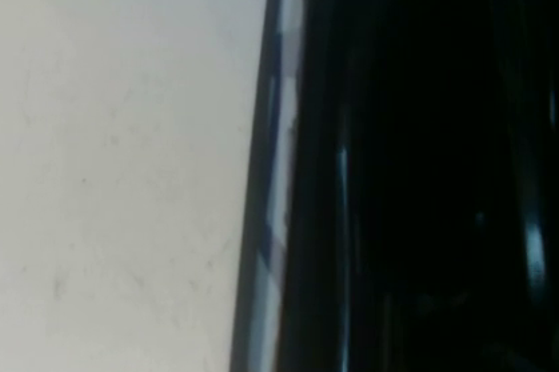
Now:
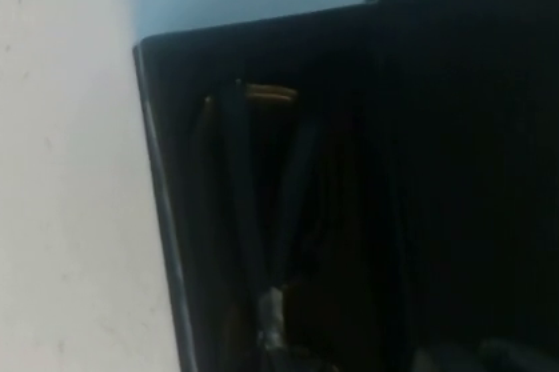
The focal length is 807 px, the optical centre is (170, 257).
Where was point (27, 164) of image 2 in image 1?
out of view
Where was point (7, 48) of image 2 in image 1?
out of view
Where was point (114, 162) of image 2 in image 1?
[202, 12]
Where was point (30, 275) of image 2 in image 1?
[30, 164]
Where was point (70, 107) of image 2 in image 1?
out of view
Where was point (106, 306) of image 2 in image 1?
[136, 238]
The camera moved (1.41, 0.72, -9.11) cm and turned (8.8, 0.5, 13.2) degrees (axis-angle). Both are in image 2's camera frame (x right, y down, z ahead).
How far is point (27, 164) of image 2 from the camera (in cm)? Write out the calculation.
In image 1: out of view, so can't triangulate
Depth by eye ≈ 24.5 cm
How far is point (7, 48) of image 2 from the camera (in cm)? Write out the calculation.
In image 1: out of view, so can't triangulate
Depth by eye ≈ 24.5 cm
